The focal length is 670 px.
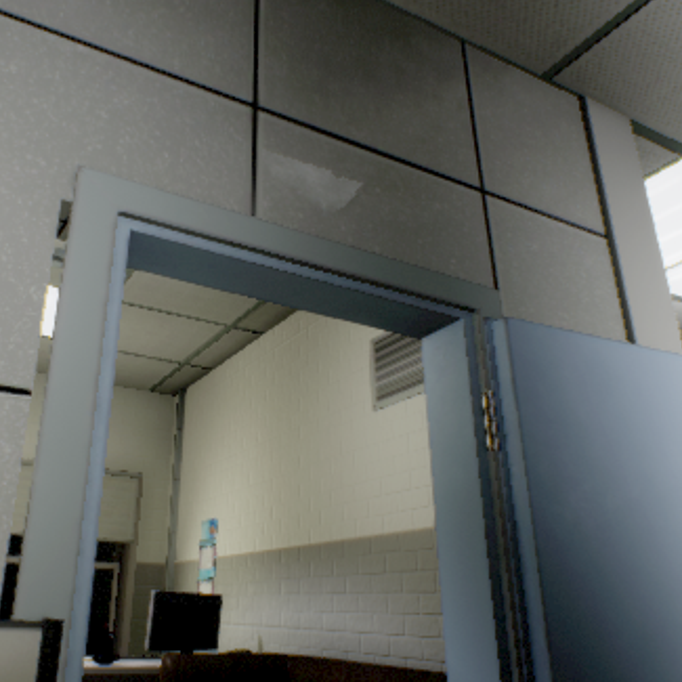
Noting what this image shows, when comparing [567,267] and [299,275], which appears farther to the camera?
[567,267]

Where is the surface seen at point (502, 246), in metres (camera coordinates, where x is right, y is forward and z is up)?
(0.54, 2.47, 0.33)

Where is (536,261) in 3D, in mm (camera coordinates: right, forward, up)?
(675, 2555, 287)

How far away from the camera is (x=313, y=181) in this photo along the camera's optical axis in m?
2.06

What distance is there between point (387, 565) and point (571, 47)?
2.58 m

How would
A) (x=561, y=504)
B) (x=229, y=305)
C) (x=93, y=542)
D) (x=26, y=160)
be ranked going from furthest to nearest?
(x=229, y=305)
(x=561, y=504)
(x=26, y=160)
(x=93, y=542)

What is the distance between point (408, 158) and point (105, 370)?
1344 millimetres

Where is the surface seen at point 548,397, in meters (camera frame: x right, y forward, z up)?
(0.60, 2.15, -0.17)

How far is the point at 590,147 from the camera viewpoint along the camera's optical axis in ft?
9.89

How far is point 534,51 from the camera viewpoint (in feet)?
9.30

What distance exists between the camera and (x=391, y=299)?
2.07 metres

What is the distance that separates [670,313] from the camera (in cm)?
288

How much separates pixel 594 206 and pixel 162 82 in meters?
1.84

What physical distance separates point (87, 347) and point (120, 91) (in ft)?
2.52

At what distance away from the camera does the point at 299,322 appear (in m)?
4.98

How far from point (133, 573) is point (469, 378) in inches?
198

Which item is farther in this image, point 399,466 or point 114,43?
point 399,466

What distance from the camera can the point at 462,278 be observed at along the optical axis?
90.5 inches

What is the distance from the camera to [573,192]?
9.36 ft

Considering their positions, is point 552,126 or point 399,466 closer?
point 552,126

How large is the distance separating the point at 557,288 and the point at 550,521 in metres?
0.92

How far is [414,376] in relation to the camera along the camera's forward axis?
12.3 ft

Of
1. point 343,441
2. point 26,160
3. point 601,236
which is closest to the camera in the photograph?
point 26,160
